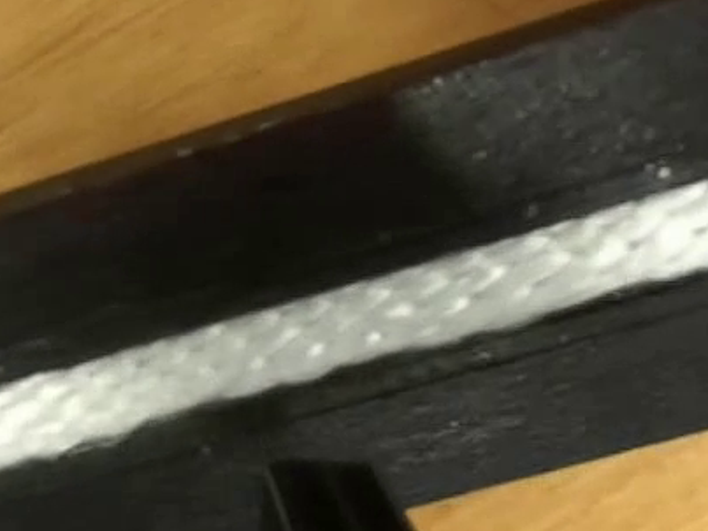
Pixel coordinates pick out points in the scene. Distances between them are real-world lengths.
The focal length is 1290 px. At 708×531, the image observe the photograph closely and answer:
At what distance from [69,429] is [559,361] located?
0.252ft

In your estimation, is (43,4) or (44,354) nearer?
(44,354)

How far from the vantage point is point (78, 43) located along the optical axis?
24.1 cm

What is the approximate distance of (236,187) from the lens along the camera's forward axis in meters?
0.19

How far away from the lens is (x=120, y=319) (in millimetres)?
197

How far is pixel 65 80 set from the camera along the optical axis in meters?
0.24

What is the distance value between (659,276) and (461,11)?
2.75 inches

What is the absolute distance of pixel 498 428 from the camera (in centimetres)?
20.9

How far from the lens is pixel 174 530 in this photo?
0.683 ft

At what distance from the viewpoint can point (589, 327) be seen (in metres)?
0.21

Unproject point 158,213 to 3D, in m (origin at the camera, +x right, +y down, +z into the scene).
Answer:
(-0.029, -0.008, 0.194)

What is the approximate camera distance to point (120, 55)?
242 mm

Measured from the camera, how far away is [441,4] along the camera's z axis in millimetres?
248

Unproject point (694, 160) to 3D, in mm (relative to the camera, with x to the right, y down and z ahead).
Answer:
(47, -14, 201)

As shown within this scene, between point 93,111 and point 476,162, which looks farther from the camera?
point 93,111

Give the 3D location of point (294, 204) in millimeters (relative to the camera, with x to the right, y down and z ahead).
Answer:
(-9, -9, 196)

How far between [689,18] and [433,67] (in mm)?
35

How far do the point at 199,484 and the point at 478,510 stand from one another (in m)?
0.09

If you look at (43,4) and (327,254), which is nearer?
(327,254)

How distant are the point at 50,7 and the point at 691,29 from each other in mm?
111

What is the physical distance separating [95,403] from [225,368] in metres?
0.02
